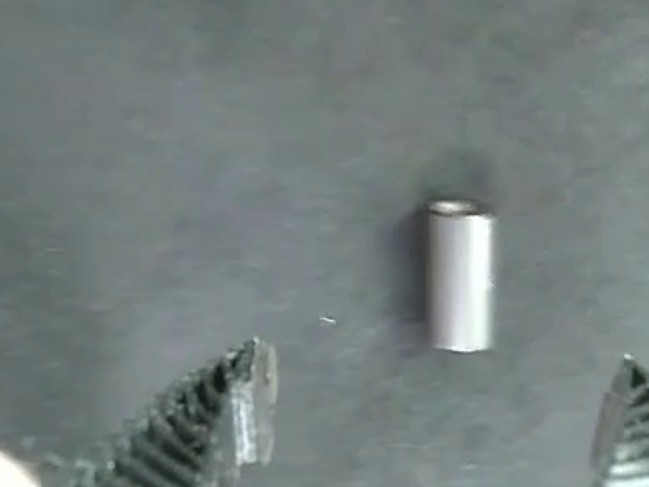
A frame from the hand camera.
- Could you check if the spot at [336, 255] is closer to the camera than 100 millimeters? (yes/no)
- No.
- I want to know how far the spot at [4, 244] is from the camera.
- Around 180 millimeters.
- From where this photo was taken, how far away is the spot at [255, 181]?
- Around 185 millimeters.
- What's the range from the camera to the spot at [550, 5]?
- Around 185 millimeters.
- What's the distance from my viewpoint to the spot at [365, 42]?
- Around 181 millimeters.
